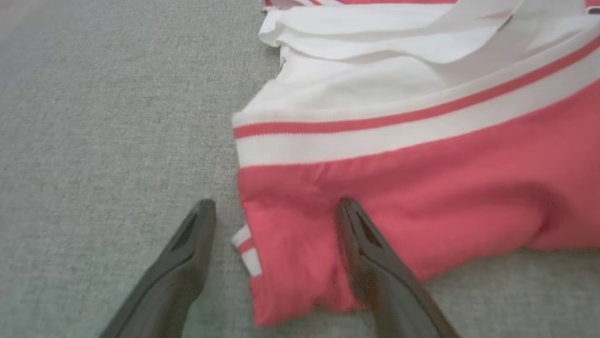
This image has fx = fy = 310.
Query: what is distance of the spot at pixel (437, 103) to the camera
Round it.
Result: Roughly 11 cm.
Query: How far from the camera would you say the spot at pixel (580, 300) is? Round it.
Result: Roughly 9 cm.
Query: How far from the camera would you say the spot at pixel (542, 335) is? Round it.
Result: Roughly 8 cm.
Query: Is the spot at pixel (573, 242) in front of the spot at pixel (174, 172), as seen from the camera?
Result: Yes.
